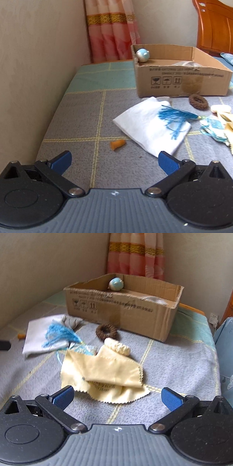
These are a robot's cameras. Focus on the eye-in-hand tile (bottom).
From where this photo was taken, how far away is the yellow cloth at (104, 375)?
The yellow cloth at (104, 375) sits about 175mm away.
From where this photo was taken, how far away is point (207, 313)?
Point (207, 313) sits about 1007mm away.
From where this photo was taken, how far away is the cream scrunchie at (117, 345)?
The cream scrunchie at (117, 345) sits about 214mm away.
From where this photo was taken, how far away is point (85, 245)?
Point (85, 245) sits about 521mm away.
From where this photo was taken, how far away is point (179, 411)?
Point (179, 411) sits about 67mm away.
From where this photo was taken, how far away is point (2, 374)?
Point (2, 374) sits about 191mm away.
